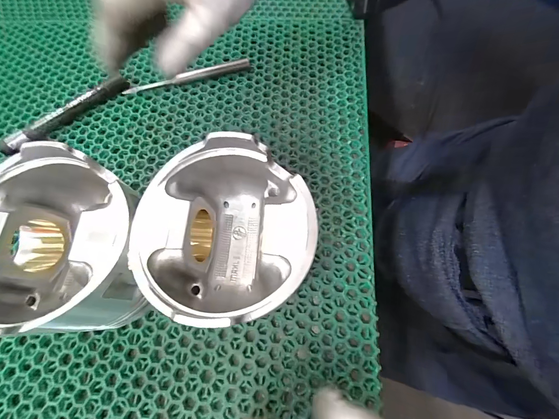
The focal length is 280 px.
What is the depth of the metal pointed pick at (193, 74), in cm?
31.8
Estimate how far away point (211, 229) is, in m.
0.153
